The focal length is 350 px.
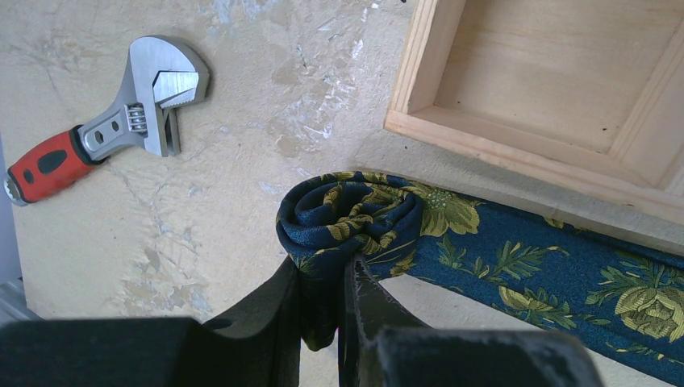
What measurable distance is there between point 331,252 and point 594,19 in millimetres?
125

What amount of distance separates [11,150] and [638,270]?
0.45 metres

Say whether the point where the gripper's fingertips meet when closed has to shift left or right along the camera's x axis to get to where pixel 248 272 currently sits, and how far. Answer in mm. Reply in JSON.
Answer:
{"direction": "left", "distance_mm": 58}

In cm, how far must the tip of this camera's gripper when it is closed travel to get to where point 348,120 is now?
6.7

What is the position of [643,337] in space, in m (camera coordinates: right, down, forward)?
(0.115, 0.055, 0.134)

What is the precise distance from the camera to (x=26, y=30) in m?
0.25

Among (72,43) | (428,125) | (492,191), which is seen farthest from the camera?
(72,43)

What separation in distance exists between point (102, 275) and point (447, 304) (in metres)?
0.30

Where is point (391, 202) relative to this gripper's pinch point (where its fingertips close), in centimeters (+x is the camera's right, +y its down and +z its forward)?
(2.7, -2.2, 0.4)

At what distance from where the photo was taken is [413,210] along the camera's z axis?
149 millimetres

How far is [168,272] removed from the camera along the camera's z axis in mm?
265

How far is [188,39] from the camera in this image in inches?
7.67

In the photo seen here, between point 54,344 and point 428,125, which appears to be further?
point 428,125

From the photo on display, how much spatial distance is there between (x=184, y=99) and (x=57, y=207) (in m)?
0.20

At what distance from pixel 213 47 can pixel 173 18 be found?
0.03m

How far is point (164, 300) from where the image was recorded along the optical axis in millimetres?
277

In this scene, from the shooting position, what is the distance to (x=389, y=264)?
0.15 m

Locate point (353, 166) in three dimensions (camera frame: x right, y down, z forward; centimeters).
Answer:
(0.3, -1.6, 17.7)

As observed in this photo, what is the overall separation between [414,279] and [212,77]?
0.16 m

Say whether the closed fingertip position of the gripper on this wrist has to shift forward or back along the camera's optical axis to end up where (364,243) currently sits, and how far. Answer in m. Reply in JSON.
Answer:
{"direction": "back", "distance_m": 0.019}

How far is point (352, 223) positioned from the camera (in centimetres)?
12.6

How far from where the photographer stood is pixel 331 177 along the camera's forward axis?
15.7 centimetres

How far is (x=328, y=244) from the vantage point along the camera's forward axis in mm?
118

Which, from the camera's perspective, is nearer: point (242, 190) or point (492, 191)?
point (492, 191)

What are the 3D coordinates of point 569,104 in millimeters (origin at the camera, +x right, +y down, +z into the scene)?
(86, -36, 133)

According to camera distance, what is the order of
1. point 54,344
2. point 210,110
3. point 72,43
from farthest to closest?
point 72,43, point 210,110, point 54,344
